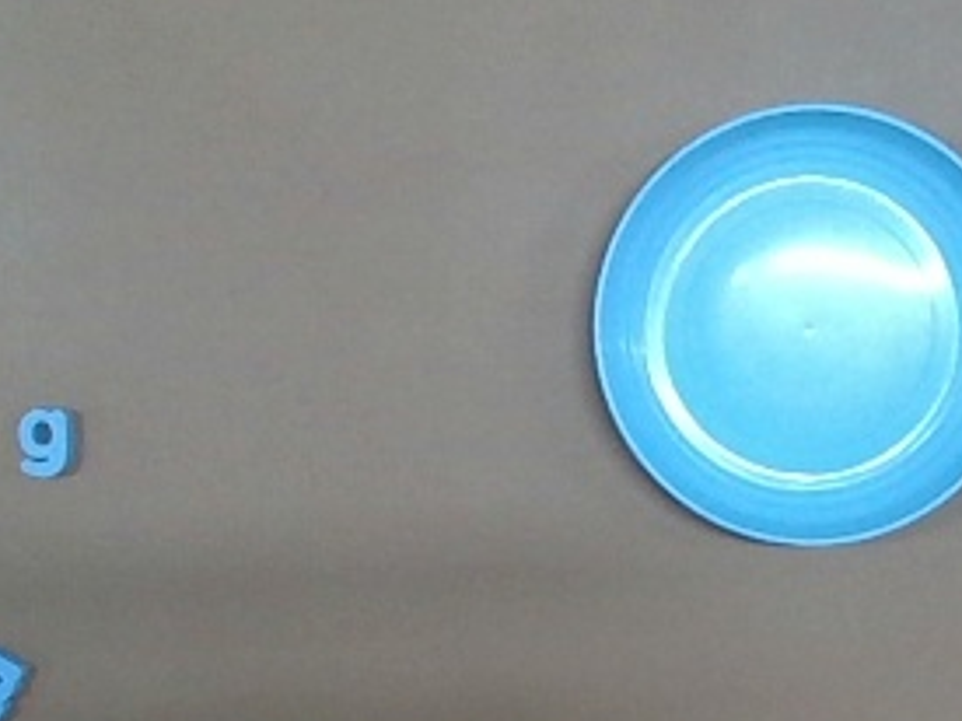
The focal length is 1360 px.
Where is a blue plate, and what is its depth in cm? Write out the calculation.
Position in the image: (813, 285)
Edges: (813, 106), (813, 544)
Apparent span = 544 − 106 = 438 px
Actual span ≈ 19.8 cm
Depth = focal length × actual span ÷ apparent span = 1360 × 19.8 ÷ 438 = 61.5 cm
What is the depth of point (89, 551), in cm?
65.6
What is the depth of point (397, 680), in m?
0.658
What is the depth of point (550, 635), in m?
0.653
